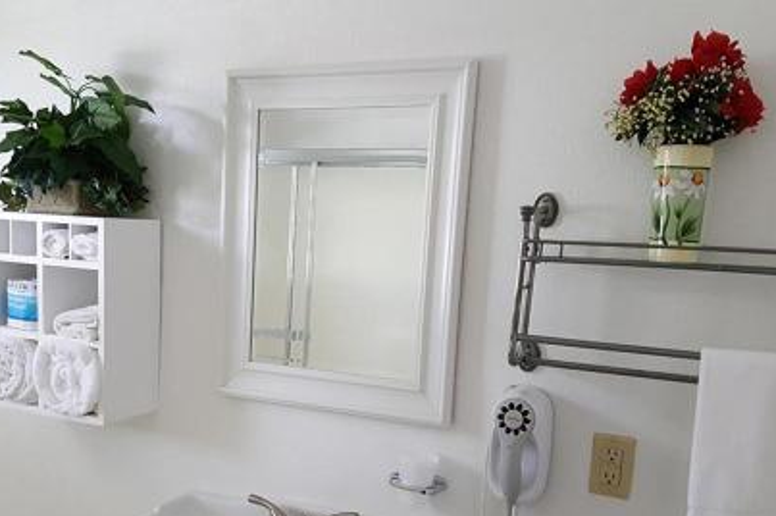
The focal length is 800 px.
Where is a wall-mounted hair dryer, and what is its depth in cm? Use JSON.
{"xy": [517, 478], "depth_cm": 135.4}
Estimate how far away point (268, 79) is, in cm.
153.0
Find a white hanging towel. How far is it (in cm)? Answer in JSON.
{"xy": [769, 466], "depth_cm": 119.1}
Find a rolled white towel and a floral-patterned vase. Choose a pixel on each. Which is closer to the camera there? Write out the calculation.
Rolled white towel: pixel (68, 376), depth ≈ 158.8 cm
Floral-patterned vase: pixel (678, 201), depth ≈ 121.0 cm
Depths: 121.0 < 158.8
Closer: floral-patterned vase
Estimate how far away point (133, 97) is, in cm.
166.1
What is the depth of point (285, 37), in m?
1.523
